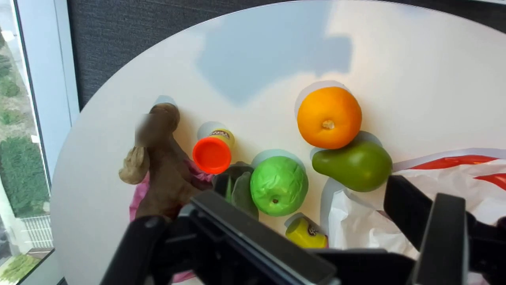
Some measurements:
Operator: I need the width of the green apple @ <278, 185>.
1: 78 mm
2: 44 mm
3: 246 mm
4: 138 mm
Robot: 1
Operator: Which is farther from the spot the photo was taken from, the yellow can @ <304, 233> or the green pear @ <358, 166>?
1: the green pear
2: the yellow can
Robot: 2
